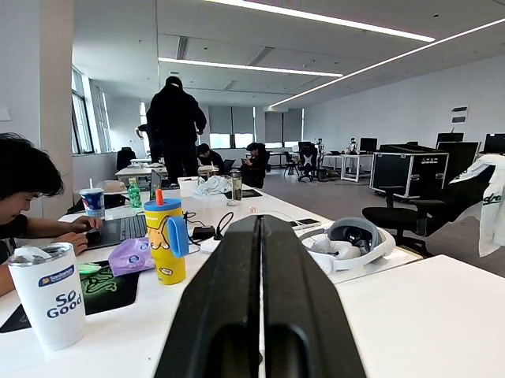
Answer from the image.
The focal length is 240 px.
the white cup distance to camera (inches) = 14.8
the white cup longest visible dimension (inches) = 6.8
depth to the yellow bottle (inches) = 22.5
